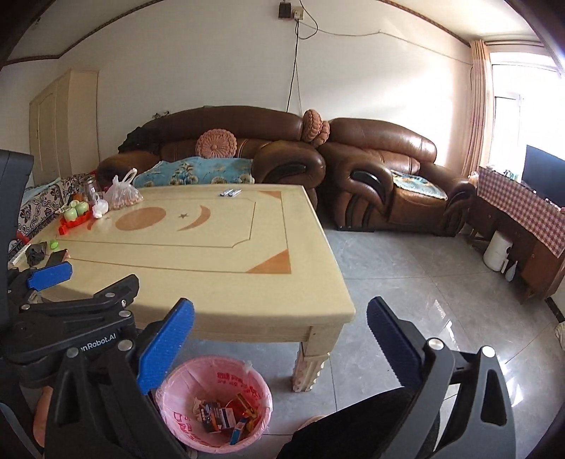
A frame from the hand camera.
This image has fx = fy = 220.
Guess how far the surface at x=261, y=312 is from the lens.
A. 0.37 m
B. 0.82 m
A
Please compute the straight-line distance between the surface at x=456, y=164 and the surface at x=204, y=308.
A. 3.24 m
B. 1.51 m
A
which is deeper the surface at x=171, y=106 or the surface at x=456, y=164
A. the surface at x=456, y=164
B. the surface at x=171, y=106
A
Give the depth of the surface at x=178, y=239 relative to the camera.
A. 0.28 m
B. 0.56 m
B
